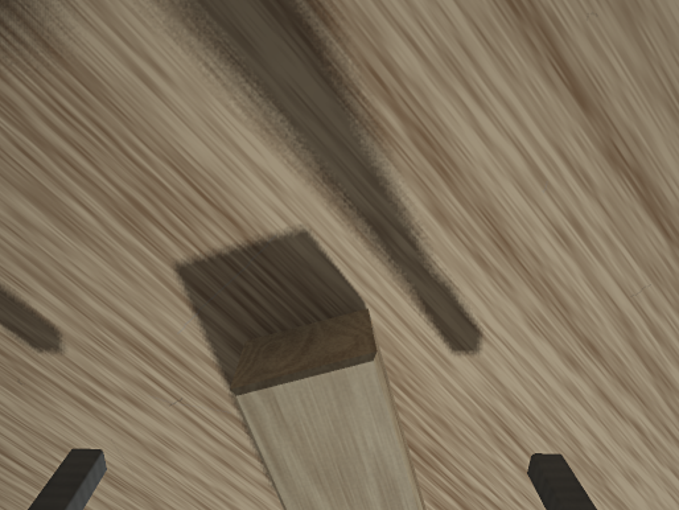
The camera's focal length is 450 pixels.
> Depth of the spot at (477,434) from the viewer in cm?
13.3 cm
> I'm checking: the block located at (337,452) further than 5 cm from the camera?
yes
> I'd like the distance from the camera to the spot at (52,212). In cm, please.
10.7 cm
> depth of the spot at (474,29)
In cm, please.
9.7 cm
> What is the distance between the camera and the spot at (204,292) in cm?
11.5 cm
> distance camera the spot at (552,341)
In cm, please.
12.3 cm
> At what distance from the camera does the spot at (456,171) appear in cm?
10.7 cm
